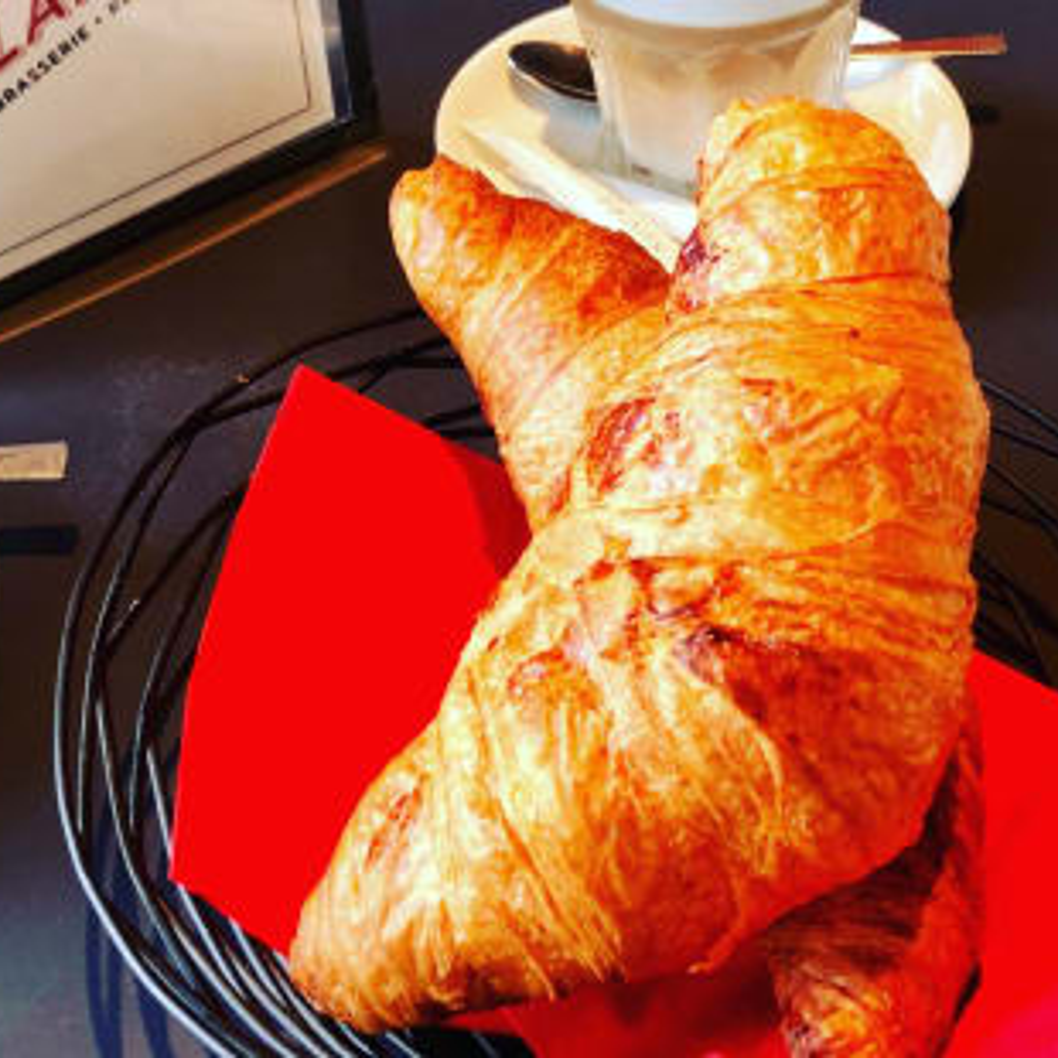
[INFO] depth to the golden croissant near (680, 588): 412 mm
